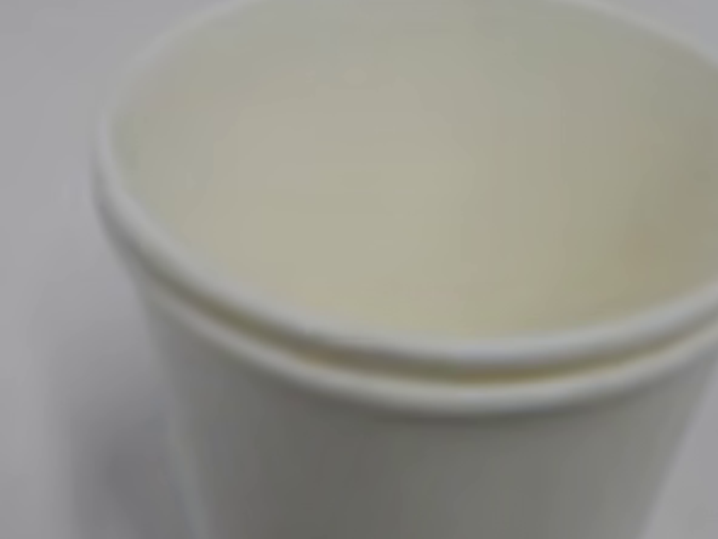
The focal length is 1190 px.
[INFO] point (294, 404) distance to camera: 4.1in.
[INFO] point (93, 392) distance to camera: 8.4in.
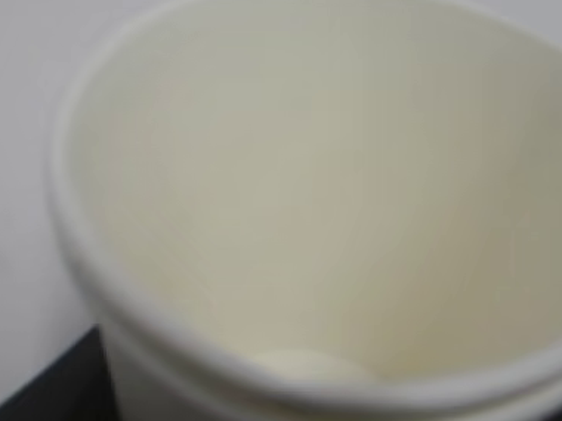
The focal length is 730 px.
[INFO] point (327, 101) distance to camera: 4.7in.
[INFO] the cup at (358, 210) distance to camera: 5.3in.
